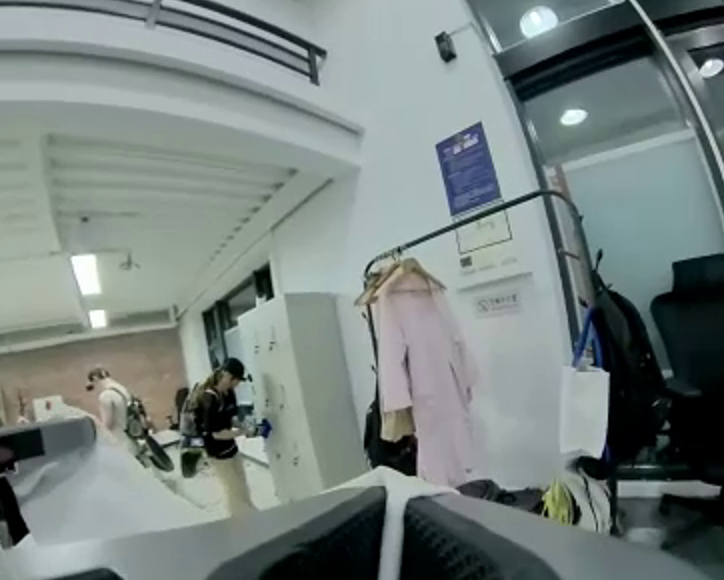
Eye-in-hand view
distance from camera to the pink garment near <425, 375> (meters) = 1.19
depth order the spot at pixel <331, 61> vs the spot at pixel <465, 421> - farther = spot at pixel <331, 61>
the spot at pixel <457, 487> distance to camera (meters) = 1.17
